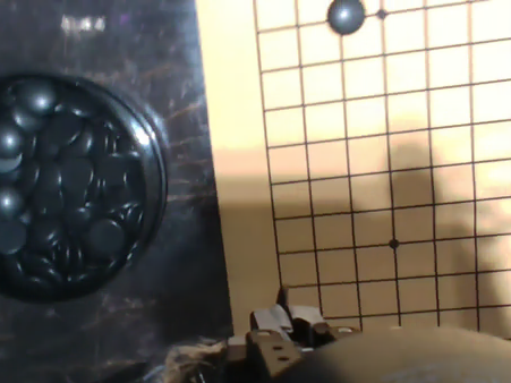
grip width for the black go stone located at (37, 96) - 22 millimetres
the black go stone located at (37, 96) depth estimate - 280 millimetres
